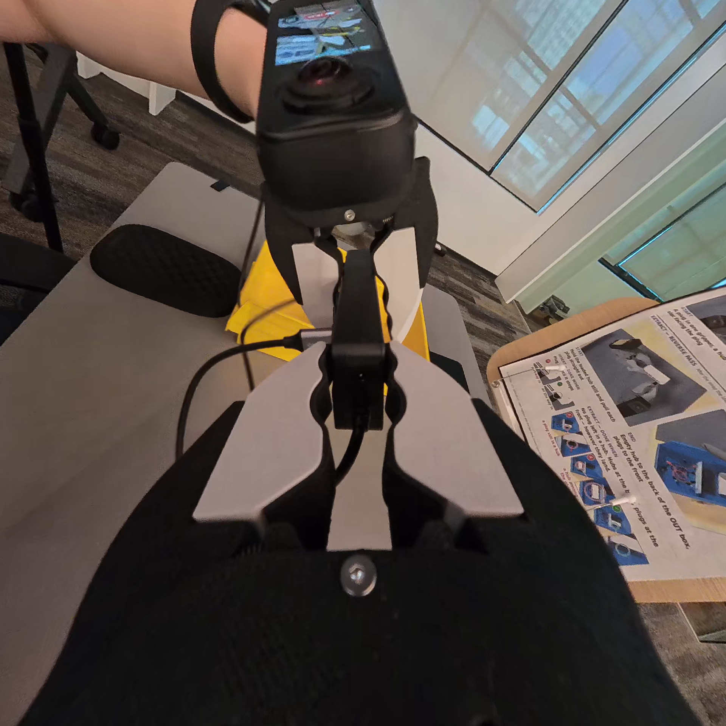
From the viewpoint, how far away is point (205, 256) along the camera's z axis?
0.482 meters

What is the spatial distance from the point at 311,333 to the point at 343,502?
28.7 cm

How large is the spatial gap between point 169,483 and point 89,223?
1.729m

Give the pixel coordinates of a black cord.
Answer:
[351,447]

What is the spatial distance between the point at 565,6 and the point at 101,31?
10.368ft

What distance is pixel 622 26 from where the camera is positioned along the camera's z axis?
208.7 centimetres

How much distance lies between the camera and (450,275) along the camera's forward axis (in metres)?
2.981

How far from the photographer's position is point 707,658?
1697 mm

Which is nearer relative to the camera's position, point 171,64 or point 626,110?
point 171,64

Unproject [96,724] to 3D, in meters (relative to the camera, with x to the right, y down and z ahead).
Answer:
(-0.032, 0.044, 0.037)

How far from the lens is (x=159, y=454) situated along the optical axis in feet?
1.052

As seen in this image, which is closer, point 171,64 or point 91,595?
point 91,595

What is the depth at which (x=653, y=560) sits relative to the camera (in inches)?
11.80

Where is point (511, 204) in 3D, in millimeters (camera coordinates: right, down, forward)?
(1420, -1518, 2915)

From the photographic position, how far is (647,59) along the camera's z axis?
2225 millimetres

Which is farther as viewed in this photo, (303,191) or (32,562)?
(32,562)

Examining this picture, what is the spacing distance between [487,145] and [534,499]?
330.2cm

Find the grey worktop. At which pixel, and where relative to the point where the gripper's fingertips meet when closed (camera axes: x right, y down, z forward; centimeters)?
[98,412], offset (-27.1, 5.8, 16.9)

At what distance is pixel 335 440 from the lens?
437 mm

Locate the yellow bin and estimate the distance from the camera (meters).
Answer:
(274, 285), 0.547 meters
